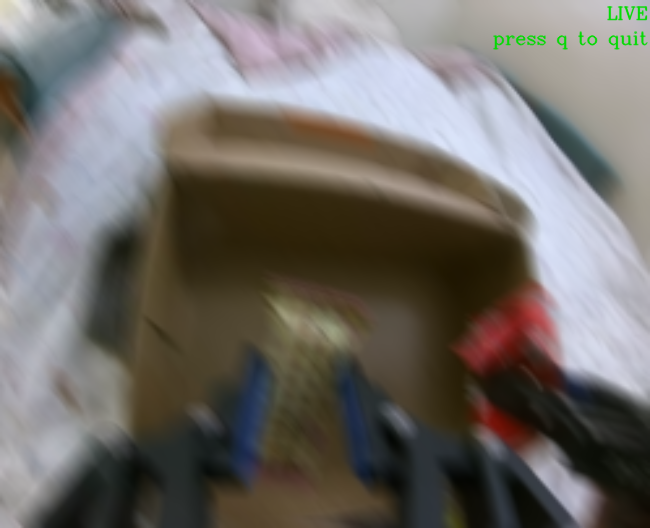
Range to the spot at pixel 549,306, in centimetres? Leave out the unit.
14.7
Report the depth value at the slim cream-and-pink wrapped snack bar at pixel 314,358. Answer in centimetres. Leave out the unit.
10.9
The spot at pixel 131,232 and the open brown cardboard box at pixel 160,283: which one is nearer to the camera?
open brown cardboard box at pixel 160,283
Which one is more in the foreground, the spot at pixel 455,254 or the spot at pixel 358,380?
spot at pixel 358,380
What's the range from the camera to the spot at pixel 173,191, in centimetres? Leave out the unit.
16.1
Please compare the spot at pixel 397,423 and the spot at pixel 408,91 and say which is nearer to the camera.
spot at pixel 397,423
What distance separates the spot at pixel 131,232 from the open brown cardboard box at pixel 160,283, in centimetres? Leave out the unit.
8.0
